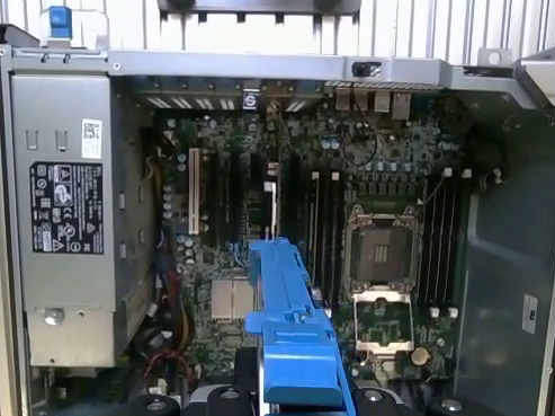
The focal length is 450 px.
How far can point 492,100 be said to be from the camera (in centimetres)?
37.4

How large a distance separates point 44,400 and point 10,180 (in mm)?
179

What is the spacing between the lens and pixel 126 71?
29.6 centimetres

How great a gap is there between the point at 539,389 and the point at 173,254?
34.8cm

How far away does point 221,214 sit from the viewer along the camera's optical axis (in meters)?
0.466

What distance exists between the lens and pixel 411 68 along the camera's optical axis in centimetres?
31.3

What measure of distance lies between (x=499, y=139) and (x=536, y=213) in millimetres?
95

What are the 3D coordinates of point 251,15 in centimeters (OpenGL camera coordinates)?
(-2.7, 19.8, -46.8)

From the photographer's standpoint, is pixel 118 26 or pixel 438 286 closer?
pixel 118 26

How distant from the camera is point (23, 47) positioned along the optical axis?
0.307 meters

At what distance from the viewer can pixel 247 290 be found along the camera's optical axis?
47.3 centimetres

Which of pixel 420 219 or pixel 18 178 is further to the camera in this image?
pixel 420 219

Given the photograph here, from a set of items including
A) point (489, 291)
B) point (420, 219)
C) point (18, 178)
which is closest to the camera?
point (18, 178)

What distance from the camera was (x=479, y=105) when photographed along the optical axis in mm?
400

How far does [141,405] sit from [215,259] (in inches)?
14.53

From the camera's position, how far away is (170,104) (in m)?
0.412

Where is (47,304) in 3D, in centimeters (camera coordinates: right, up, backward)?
(-16.8, -7.1, -31.2)

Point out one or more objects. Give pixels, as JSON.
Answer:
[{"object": "green motherboard", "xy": [286, 214]}]
